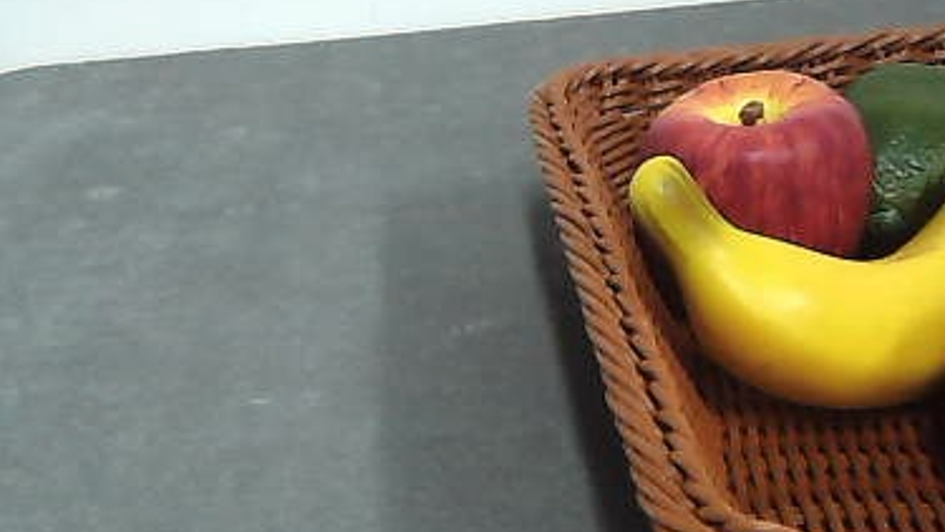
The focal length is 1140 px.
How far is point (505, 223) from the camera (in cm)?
47.1
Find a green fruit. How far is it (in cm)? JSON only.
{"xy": [928, 119], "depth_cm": 36.4}
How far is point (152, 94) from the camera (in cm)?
66.2
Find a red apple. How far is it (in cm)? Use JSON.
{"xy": [769, 139], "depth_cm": 32.7}
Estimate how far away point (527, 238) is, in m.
0.458
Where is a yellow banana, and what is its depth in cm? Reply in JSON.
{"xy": [820, 329], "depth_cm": 29.3}
